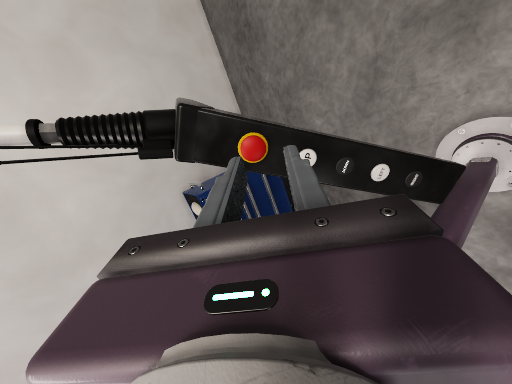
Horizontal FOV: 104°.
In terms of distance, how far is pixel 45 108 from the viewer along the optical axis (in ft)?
4.679

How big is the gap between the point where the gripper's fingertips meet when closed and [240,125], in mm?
82

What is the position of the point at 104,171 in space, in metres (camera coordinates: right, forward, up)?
(-1.223, 1.632, 0.165)

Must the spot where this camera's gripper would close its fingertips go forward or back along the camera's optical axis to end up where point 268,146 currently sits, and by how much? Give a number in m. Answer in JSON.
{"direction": "forward", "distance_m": 0.070}

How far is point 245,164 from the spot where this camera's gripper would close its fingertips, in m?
0.081

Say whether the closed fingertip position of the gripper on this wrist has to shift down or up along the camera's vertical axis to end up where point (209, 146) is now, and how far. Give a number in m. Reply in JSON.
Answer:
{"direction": "up", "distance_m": 0.030}

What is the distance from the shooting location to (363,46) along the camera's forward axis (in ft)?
3.710

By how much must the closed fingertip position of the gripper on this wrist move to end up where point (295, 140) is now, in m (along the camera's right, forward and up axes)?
(0.041, 0.070, 0.039)

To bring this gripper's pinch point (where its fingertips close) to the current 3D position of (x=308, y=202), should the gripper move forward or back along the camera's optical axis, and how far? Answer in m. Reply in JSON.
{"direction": "back", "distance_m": 0.088}

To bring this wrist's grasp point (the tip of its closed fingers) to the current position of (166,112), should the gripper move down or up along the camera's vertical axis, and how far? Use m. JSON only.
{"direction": "up", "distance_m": 0.076}

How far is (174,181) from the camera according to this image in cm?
193.4

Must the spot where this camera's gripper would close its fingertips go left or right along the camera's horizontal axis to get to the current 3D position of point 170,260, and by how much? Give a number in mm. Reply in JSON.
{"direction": "left", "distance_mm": 37}

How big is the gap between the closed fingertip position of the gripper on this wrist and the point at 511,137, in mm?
1252

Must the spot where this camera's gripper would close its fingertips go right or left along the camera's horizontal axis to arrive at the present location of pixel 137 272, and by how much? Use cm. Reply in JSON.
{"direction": "left", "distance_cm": 4.8}

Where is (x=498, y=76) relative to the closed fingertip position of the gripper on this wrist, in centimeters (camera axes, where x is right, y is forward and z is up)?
(98.4, 64.4, 44.7)

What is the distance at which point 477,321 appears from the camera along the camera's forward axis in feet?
0.117

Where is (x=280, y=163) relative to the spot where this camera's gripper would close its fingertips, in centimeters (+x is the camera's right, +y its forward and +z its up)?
(2.4, 8.1, 1.2)

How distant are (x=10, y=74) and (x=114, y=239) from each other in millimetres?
1298

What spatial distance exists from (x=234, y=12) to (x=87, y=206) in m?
1.996

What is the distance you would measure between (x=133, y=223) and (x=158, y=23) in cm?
177.2
